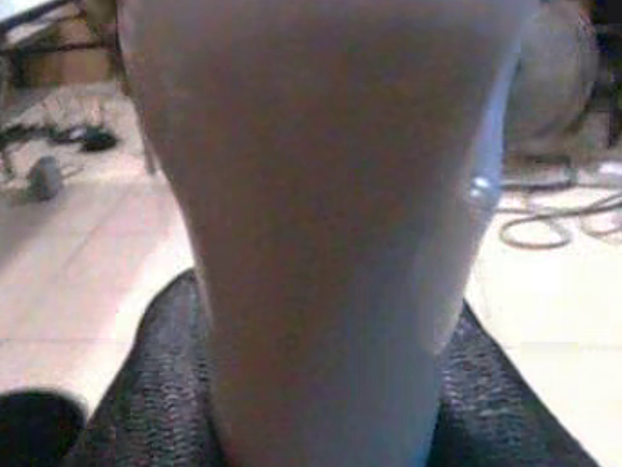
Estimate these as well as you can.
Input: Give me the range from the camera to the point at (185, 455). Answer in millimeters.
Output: ~62 mm
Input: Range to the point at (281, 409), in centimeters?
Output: ~5.8 cm
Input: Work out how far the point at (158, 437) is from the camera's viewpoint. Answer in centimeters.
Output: ~6.2 cm
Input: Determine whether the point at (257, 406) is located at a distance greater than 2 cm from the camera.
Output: Yep
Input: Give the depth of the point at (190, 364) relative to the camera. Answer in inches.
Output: ~2.7 in
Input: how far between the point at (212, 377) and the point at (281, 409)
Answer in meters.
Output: ~0.007 m
